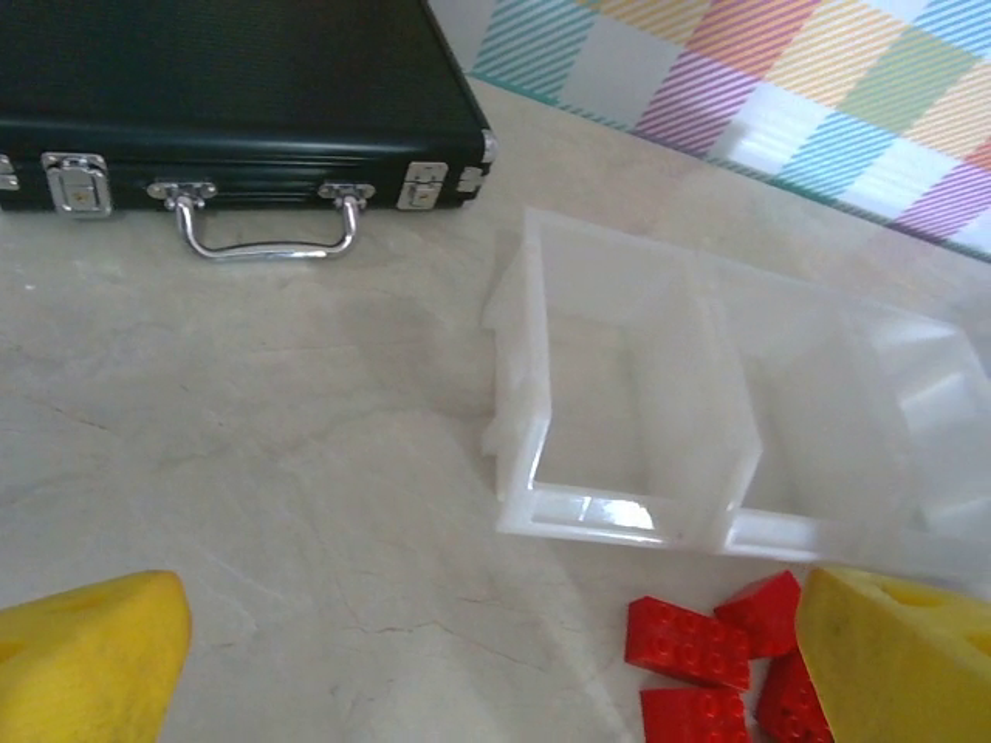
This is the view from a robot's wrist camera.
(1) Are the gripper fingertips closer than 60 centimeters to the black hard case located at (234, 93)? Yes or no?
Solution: yes
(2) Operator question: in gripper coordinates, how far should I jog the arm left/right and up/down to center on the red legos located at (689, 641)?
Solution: right 4 inches, then down 7 inches
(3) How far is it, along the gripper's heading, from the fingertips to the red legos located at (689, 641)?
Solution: about 6 inches
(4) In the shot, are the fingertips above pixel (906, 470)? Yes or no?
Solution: no
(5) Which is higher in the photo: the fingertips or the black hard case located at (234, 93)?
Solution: the black hard case located at (234, 93)
